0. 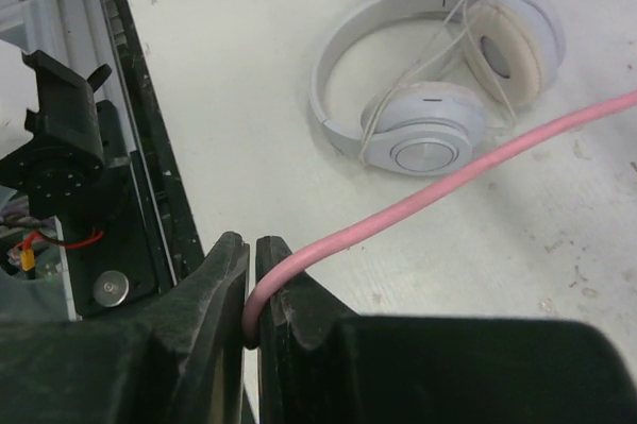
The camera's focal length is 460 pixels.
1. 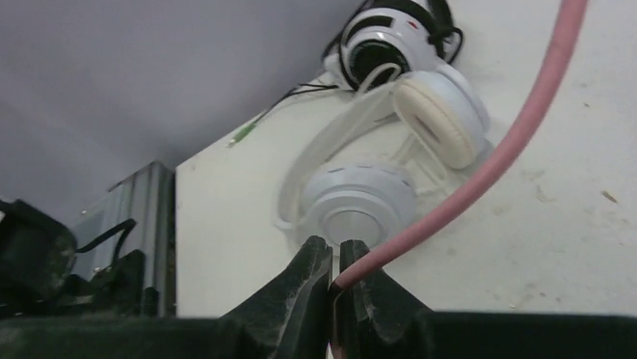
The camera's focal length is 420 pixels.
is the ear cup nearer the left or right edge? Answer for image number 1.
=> right
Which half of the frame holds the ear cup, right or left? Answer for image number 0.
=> right
